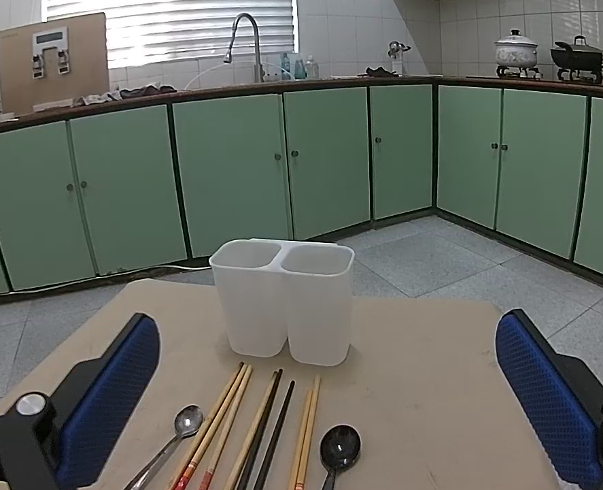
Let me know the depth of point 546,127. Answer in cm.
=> 146.8 centimeters
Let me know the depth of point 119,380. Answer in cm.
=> 9.3 centimeters
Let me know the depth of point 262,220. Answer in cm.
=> 188.7 centimeters
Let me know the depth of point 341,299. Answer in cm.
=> 42.2 centimeters
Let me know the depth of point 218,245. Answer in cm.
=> 185.6 centimeters
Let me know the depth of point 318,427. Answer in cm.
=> 37.2 centimeters
